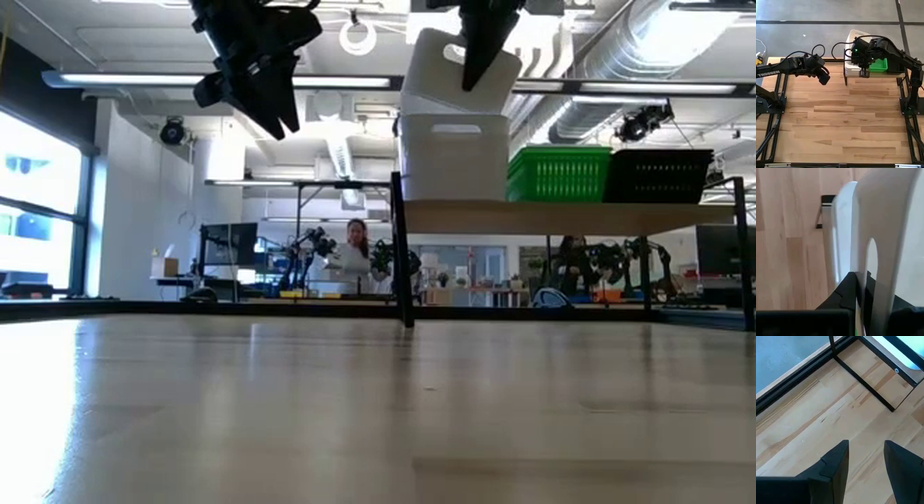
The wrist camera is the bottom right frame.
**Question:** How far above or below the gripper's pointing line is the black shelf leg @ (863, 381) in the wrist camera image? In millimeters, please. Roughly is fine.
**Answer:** 21 mm up.

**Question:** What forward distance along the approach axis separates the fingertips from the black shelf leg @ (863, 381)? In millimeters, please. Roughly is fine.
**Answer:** 285 mm.

